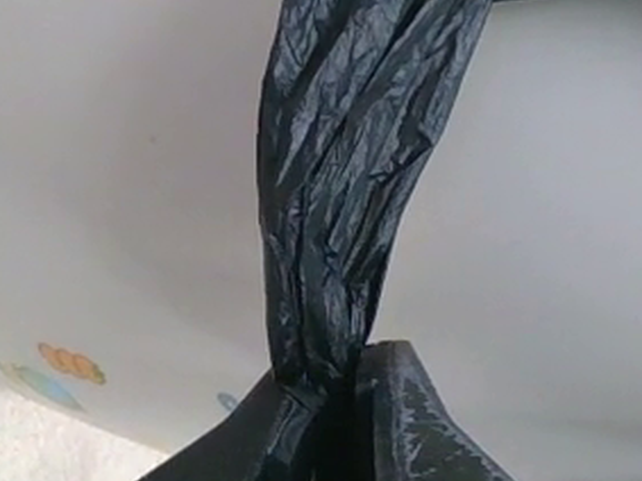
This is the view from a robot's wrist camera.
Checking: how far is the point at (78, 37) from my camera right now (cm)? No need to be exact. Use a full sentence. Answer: The camera is separated from the point at (78, 37) by 18 centimetres.
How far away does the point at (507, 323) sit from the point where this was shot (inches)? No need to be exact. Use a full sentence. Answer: From where the picture was taken, the point at (507, 323) is about 5 inches away.
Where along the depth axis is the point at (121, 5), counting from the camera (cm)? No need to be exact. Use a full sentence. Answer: Measured from the camera, the point at (121, 5) is 18 centimetres away.
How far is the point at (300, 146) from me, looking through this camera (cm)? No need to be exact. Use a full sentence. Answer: The depth of the point at (300, 146) is 12 centimetres.
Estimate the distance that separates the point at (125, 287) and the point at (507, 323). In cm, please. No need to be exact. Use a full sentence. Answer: distance from the point at (125, 287) to the point at (507, 323) is roughly 8 centimetres
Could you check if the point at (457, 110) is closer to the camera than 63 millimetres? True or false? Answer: false
